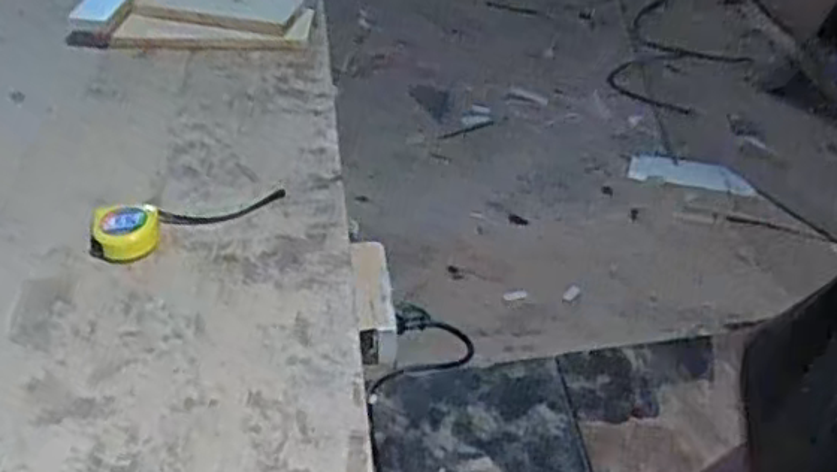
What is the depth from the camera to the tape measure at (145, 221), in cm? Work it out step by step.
Edges: (93, 214), (286, 194)
Physical size across the view ≈ 21.4 cm
Size in pixels = sqrt((286 - 93)^2 + (214 - 194)^2) = 194 px
Focal length ≈ 860 px
Distance = focal length * physical size / size in pixels = 860 * 21.4 / 194 = 94.9 cm
